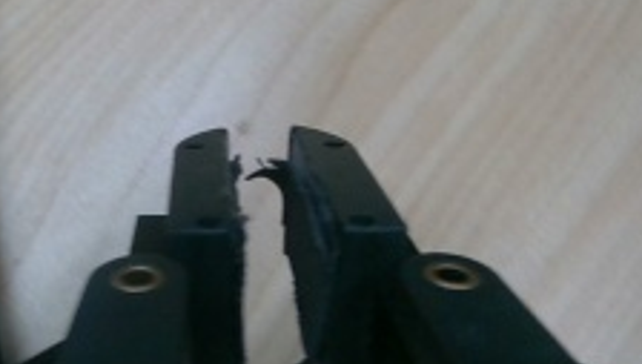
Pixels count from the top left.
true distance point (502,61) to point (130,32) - 10.0 cm
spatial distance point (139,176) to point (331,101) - 5.3 cm
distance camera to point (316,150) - 10.5 cm
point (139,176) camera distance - 14.6 cm
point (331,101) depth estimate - 16.3 cm
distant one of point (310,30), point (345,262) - point (310,30)
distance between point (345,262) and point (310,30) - 10.3 cm
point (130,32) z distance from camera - 16.3 cm
